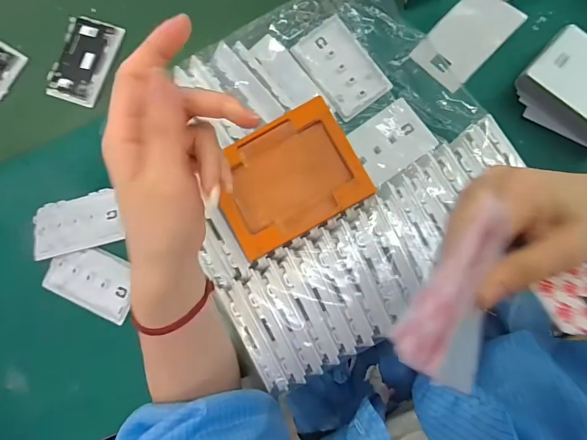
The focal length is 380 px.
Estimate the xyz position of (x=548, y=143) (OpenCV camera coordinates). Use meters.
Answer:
(0.254, -0.076, 0.371)

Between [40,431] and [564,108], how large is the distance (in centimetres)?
68.8

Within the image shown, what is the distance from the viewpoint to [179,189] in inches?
8.25

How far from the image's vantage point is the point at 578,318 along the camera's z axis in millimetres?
172

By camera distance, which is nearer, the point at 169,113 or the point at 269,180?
the point at 169,113

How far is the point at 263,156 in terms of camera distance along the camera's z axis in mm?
372

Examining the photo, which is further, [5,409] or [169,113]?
[5,409]

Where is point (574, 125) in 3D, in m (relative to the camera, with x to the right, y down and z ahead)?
(0.266, -0.089, 0.351)

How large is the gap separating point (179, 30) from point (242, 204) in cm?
18.2

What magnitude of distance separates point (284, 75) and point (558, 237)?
0.32 meters

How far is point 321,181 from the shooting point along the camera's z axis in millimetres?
358

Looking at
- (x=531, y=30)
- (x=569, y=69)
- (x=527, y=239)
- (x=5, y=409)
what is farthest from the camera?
(x=5, y=409)

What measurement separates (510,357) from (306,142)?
0.25m

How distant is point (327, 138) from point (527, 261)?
221 mm

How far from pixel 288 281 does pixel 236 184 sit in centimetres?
10.4

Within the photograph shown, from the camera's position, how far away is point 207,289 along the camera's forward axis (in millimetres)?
285

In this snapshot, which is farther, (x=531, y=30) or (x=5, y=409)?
(x=5, y=409)

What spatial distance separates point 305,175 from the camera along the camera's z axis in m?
0.36

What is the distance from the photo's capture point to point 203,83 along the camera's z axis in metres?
0.40

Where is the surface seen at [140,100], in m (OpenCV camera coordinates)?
(-0.074, -0.058, 0.194)

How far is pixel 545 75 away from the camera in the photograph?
1.142 feet

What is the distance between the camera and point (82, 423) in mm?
508

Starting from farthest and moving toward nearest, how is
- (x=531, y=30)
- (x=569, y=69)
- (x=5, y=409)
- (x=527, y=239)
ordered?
1. (x=5, y=409)
2. (x=531, y=30)
3. (x=569, y=69)
4. (x=527, y=239)
